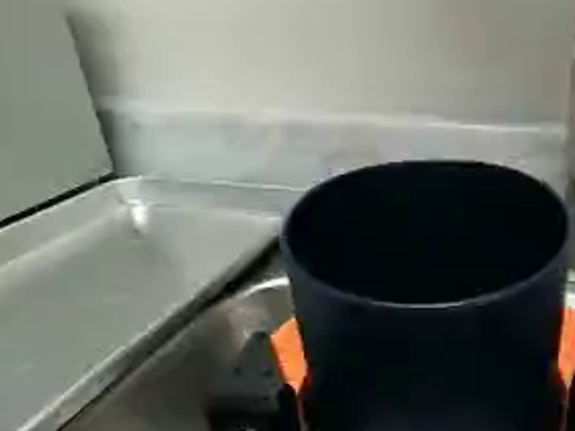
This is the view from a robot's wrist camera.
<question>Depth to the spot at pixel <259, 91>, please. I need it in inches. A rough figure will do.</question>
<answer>About 21in.</answer>
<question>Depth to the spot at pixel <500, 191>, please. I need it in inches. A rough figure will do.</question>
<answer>About 5in.</answer>
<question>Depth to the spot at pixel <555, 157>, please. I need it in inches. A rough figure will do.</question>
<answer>About 15in.</answer>
